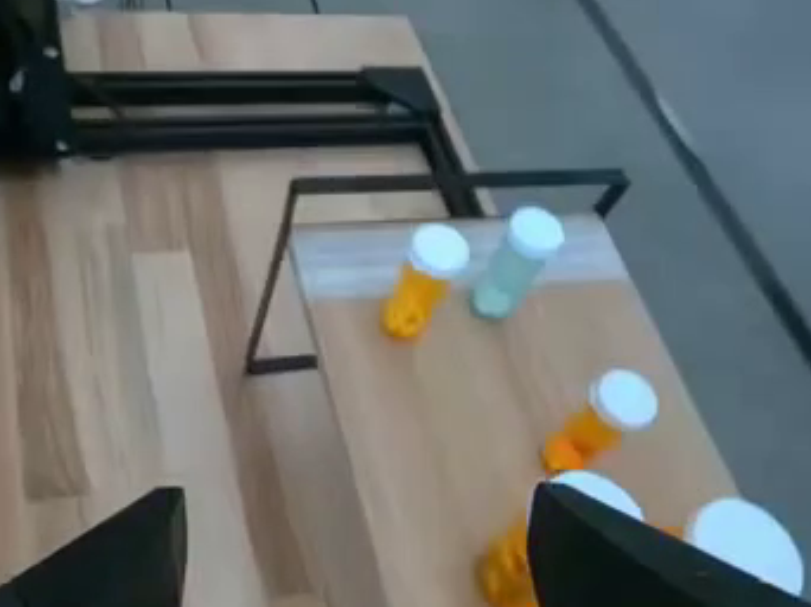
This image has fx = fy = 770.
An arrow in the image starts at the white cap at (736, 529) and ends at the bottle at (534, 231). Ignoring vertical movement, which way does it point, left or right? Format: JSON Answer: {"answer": "left"}
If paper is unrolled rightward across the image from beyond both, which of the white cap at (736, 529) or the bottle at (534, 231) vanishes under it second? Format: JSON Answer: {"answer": "the white cap"}
